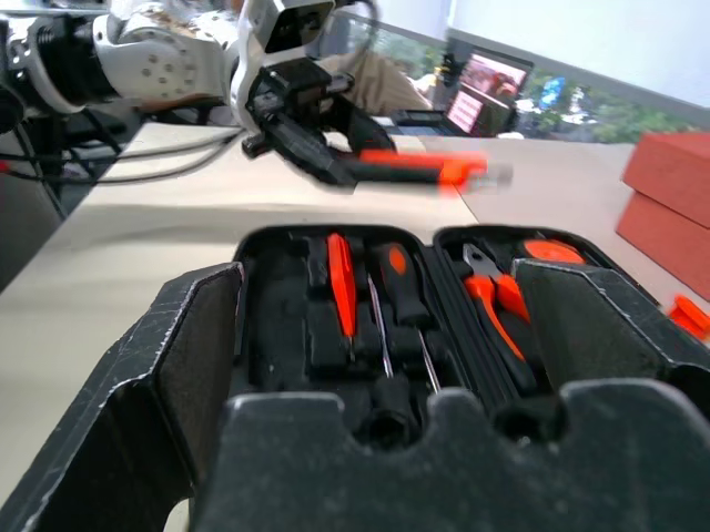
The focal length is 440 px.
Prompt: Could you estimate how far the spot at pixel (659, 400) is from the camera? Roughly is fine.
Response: 5cm

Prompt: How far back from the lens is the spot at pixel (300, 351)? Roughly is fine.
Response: 27cm

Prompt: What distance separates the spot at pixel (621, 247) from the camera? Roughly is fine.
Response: 44cm

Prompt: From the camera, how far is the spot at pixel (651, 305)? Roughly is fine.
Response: 7cm

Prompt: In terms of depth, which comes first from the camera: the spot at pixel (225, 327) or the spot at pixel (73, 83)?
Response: the spot at pixel (225, 327)

